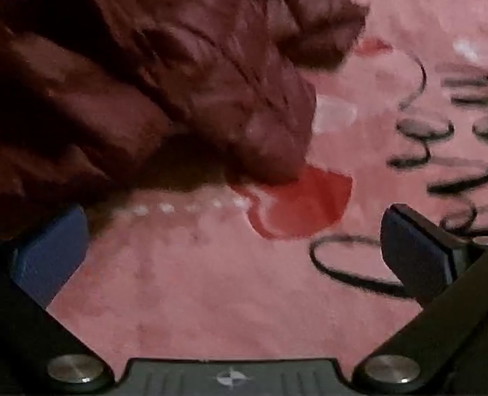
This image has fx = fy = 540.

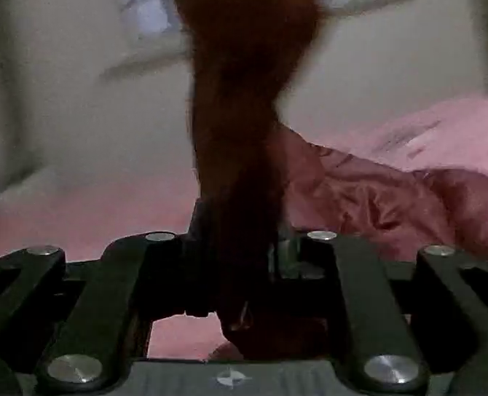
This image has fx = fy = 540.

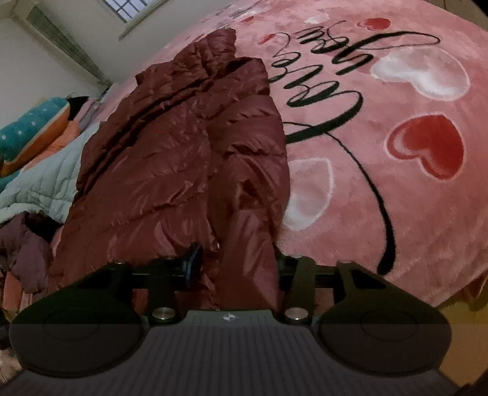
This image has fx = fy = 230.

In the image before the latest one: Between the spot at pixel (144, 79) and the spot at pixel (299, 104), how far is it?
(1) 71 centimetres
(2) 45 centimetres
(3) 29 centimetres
1
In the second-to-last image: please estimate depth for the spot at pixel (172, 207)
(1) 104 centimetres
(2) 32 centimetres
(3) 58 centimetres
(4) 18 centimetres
1
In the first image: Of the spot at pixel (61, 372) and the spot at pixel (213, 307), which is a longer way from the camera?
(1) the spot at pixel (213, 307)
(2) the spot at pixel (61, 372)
1
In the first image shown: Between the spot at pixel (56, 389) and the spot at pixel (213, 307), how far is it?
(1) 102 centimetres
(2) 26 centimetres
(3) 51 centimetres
2
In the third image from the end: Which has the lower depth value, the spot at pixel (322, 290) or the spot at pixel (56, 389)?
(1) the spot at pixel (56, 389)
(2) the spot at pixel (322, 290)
1
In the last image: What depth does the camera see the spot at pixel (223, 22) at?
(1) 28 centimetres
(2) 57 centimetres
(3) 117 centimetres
2
